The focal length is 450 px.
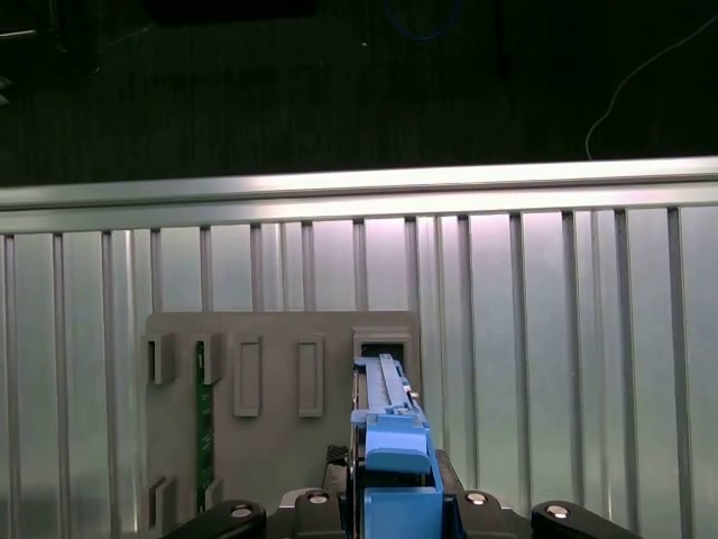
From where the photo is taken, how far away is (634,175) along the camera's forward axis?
13.09 inches

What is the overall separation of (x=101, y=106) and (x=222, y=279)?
1118 millimetres

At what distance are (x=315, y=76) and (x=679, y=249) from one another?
1.034 m

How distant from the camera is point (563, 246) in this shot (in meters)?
0.336

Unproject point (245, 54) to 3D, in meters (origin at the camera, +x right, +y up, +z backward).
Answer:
(-0.303, 0.583, -1.166)

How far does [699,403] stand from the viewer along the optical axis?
1.089 ft

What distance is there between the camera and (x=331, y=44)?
1.163m

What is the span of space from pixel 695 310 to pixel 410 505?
1.078 feet

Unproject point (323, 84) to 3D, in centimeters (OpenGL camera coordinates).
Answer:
(-9.4, 50.0, -116.3)

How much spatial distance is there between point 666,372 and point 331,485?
32.2 cm

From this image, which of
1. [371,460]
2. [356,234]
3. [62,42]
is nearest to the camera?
[371,460]

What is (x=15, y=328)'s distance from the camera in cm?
34.5

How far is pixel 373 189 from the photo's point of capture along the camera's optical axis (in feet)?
1.111

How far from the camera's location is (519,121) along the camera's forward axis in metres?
1.156

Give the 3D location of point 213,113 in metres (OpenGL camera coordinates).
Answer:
(-0.386, 0.426, -1.169)

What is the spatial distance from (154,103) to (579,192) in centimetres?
116.8

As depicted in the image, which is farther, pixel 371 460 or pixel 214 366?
pixel 214 366

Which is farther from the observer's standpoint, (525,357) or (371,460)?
(525,357)

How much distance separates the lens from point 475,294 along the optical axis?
1.104 feet

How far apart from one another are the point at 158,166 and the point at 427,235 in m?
1.052

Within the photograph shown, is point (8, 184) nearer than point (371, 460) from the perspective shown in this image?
No

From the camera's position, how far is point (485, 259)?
337 millimetres

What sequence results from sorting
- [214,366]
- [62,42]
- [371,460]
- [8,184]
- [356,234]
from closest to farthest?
[371,460]
[214,366]
[356,234]
[62,42]
[8,184]
